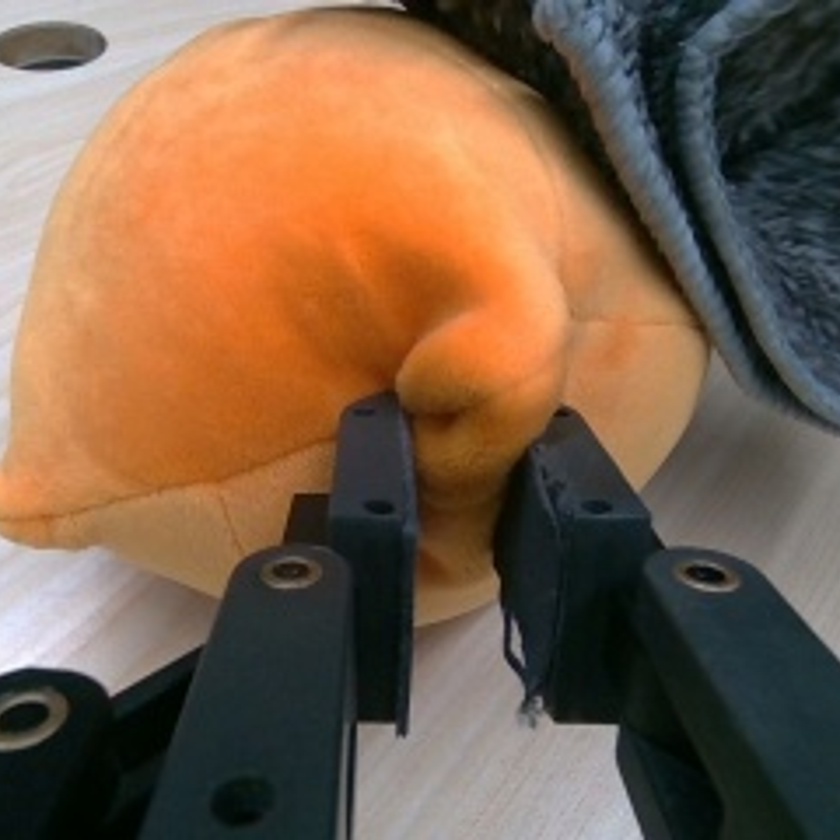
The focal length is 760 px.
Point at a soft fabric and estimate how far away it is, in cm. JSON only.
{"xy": [789, 155], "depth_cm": 13.6}
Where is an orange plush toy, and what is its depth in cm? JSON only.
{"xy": [344, 232], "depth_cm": 9.2}
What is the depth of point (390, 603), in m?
0.078
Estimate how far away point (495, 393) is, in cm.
8.8
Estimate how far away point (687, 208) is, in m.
0.110
